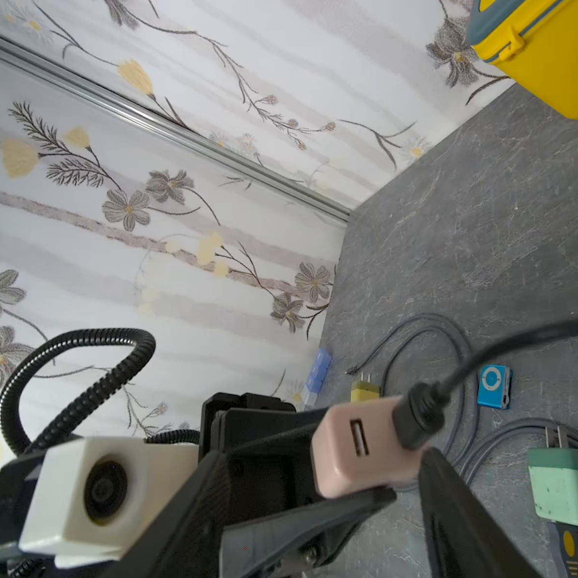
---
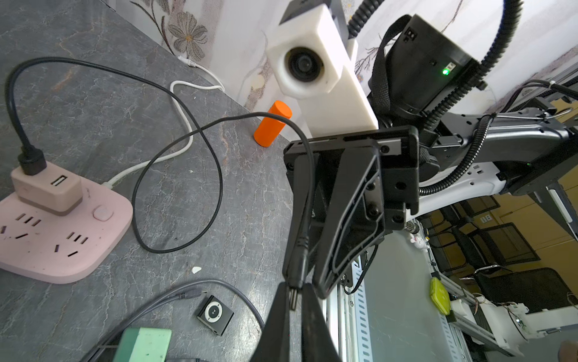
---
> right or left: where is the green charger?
Left
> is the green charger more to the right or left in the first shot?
Right
